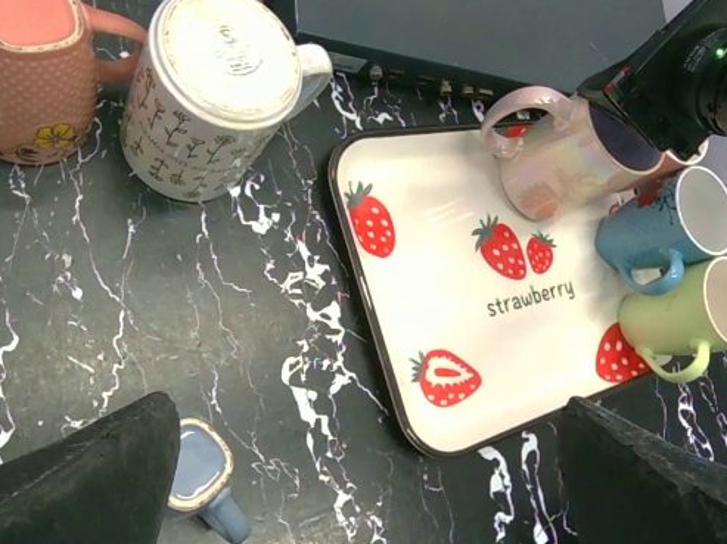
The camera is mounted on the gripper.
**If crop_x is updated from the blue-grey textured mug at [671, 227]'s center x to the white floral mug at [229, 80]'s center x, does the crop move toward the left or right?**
left

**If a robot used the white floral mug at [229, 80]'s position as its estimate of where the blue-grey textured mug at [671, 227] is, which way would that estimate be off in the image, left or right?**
left

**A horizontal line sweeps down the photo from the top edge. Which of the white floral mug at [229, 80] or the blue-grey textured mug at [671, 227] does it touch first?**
the white floral mug

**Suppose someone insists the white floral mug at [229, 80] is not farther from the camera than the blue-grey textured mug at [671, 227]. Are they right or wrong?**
right

